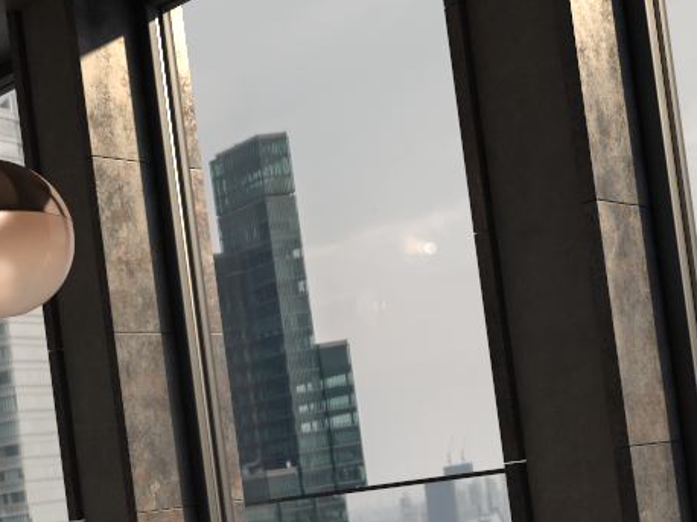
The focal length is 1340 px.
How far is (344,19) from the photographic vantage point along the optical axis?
427cm

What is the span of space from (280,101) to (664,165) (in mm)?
1465

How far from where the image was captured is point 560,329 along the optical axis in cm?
335

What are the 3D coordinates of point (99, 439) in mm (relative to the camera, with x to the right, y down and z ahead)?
(-849, 609, 4621)

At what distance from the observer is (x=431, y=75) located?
4027mm

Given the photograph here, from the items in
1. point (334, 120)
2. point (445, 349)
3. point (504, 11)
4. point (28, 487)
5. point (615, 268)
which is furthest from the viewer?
point (28, 487)

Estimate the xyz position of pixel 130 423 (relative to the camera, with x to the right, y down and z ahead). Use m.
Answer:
(-0.72, 0.54, 4.49)

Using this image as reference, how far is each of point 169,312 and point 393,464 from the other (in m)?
1.09

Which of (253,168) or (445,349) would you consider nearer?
(445,349)

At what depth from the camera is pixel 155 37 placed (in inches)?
192

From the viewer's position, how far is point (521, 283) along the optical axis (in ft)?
11.3

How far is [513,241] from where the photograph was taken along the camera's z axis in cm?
346

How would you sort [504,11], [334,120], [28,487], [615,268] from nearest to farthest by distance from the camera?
[615,268]
[504,11]
[334,120]
[28,487]

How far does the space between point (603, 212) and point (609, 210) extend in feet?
0.10

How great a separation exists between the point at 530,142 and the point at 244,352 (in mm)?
1487

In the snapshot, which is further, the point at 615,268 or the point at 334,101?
the point at 334,101

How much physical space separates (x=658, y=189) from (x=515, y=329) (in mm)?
508

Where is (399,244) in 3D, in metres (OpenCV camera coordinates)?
(0.15, -0.05, 4.08)

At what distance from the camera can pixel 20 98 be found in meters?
4.92

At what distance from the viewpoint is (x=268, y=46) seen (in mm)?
4501

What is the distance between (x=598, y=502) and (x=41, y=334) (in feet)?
9.09

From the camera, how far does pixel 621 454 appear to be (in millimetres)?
3175

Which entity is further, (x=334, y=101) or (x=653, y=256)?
(x=334, y=101)
